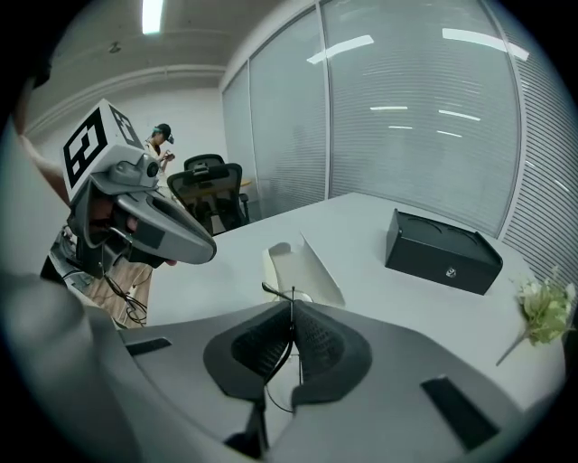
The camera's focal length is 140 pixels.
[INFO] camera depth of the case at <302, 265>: 10 in
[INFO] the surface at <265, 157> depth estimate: 59 in
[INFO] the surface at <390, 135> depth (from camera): 22 in
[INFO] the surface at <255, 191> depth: 74 in
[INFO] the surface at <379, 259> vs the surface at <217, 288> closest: the surface at <217, 288>
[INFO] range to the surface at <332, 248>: 12 in
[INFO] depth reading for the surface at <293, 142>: 44 in
